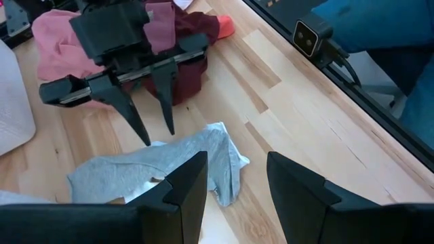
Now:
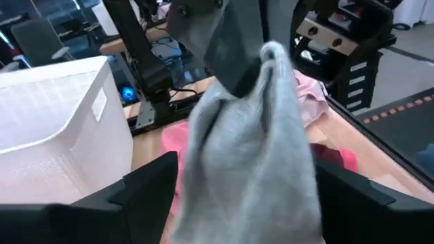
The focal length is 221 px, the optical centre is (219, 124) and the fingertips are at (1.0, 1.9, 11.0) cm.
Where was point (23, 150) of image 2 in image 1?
out of view
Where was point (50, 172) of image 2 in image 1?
out of view
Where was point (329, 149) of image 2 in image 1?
[206, 15]
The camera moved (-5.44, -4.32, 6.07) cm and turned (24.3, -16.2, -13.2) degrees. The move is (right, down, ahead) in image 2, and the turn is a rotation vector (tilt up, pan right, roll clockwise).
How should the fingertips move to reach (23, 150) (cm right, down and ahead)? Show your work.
Same point in image 1: out of view, so can't triangulate
Depth ≈ 22.2 cm
Right of the camera ≈ -20.0 cm
Down from the camera ≈ 2.7 cm
From the fingertips = (right, down, depth) − fingertips = (-20.0, 2.7, 22.2) − (1.0, 1.9, 11.0) = (-21.0, 0.8, 11.2) cm
Between the fingers? no
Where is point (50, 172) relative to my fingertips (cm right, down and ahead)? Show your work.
Same point in image 1: out of view, so can't triangulate
Depth ≈ 24.9 cm
Right of the camera ≈ -19.3 cm
Down from the camera ≈ 5.6 cm
From the fingertips = (right, down, depth) − fingertips = (-19.3, 5.6, 24.9) − (1.0, 1.9, 11.0) = (-20.3, 3.7, 13.9) cm
Between the fingers? no
